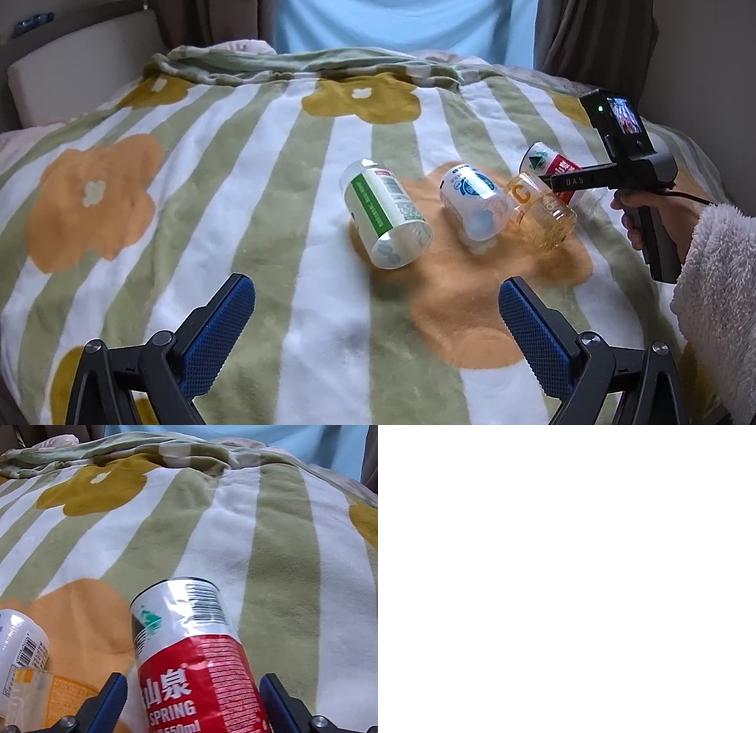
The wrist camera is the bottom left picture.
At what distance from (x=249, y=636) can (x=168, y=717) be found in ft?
0.344

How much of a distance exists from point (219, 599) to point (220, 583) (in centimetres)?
7.5

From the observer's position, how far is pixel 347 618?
16.5 centimetres

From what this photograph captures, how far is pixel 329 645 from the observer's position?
0.153m

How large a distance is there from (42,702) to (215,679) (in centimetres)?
8.7

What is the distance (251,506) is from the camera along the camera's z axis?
279mm

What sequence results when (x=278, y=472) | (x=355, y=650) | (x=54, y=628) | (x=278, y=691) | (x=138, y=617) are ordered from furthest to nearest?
(x=278, y=472) → (x=54, y=628) → (x=355, y=650) → (x=138, y=617) → (x=278, y=691)

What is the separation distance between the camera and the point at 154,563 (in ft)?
0.732

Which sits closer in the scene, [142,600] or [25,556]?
[142,600]

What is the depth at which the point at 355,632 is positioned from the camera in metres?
0.156

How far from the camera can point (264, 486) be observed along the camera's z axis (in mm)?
311

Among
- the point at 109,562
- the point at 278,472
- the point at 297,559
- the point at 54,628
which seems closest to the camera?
the point at 54,628

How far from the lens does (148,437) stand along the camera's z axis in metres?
0.463

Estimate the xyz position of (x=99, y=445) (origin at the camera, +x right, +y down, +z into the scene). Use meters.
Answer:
(-0.243, -0.383, 0.494)

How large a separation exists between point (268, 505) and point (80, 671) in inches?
11.27

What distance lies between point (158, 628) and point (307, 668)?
123 millimetres

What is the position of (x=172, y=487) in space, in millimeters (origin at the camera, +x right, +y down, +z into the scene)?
(-26, -146, 327)

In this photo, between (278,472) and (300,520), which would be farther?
(278,472)

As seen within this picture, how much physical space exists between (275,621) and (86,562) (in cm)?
20.5

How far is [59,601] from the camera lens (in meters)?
0.194

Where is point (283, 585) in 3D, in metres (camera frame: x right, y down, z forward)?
(0.087, 0.003, 0.192)

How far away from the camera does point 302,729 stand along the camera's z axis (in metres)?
0.060

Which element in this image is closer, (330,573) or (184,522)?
(330,573)
